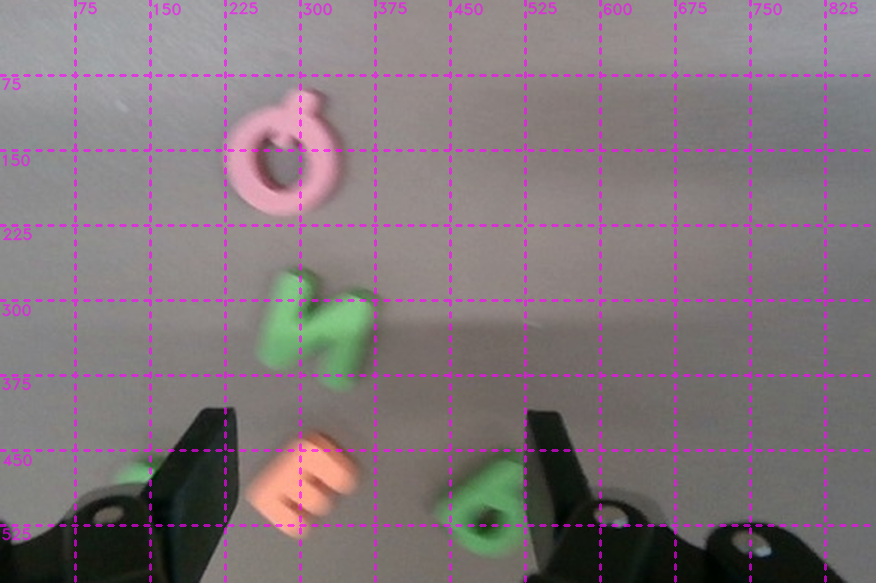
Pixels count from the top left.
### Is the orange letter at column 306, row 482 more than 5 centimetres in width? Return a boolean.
False

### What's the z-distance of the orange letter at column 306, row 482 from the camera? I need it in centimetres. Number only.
23.5

